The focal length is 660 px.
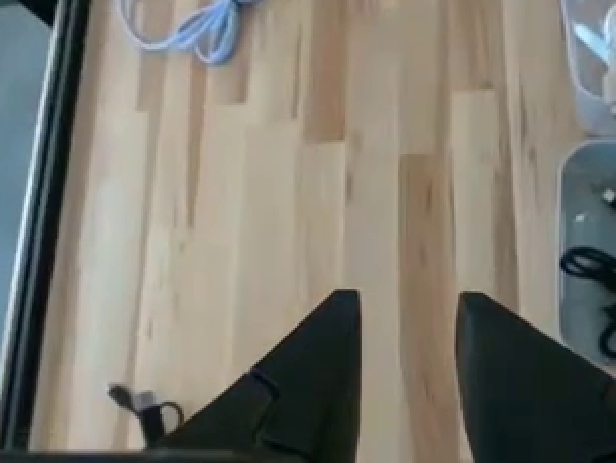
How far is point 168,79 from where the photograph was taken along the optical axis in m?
0.624

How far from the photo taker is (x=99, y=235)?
60.2cm

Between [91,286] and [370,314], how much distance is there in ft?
0.838

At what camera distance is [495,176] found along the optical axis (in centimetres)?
49.3

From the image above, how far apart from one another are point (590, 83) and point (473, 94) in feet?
0.293

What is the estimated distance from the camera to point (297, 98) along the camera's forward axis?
0.572 metres

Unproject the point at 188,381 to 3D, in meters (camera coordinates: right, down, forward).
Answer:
(-0.095, 0.120, 0.534)

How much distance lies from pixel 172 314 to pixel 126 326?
44 mm

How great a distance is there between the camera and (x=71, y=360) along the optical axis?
57.7 cm

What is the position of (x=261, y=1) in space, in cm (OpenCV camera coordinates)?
(-4.3, -21.6, 61.3)

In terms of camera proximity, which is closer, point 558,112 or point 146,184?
point 558,112

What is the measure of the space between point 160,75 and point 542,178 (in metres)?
0.364

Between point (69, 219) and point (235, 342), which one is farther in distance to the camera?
point (69, 219)

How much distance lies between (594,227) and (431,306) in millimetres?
130

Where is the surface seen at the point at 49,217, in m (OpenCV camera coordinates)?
(-0.237, -0.013, 0.618)

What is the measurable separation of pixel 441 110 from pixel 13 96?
5.781 ft

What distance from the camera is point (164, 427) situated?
0.529m

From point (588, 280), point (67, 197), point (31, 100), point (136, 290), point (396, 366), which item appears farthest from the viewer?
point (31, 100)

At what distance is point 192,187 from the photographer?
1.911ft

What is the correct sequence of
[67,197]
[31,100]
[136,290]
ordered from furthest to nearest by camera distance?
1. [31,100]
2. [67,197]
3. [136,290]

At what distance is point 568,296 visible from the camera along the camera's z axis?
427mm

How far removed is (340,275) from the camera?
20.28 inches

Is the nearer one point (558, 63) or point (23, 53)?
point (558, 63)
